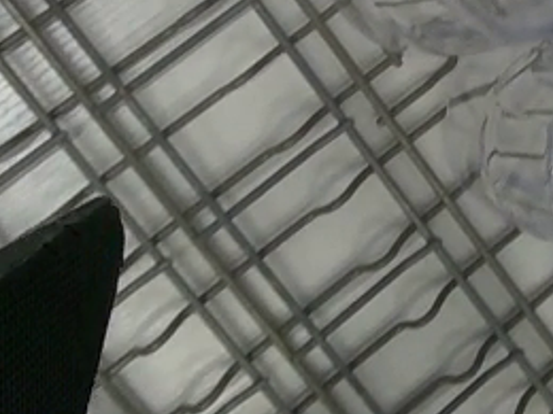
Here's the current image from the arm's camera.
Need depth of the surface at x=468, y=198 from the camera. I need it in inches. Return JSON.
Answer: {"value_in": 12.8}
From the camera, how far is the surface at x=139, y=332, in inches? Return JSON.
Answer: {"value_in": 12.5}
What's the distance from my viewpoint to the surface at x=188, y=92, in inches? Return JSON.
Answer: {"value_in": 12.0}
depth of the surface at x=260, y=325
I need it in inches. Return JSON.
Answer: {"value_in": 12.6}
Depth to the surface at x=371, y=77, please. I need it in inches. Return JSON.
Answer: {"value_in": 12.3}
Tell me how far into the scene the surface at x=271, y=30 sits, measured from the camera. I need it in inches. Return JSON.
Answer: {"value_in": 11.9}
What distance separates the surface at x=388, y=402 from the camera, in inches? Return JSON.
Answer: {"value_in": 13.2}
what is distance between the surface at x=260, y=325 and the surface at x=139, y=332
I need it in inches. Return JSON.
Answer: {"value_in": 1.7}
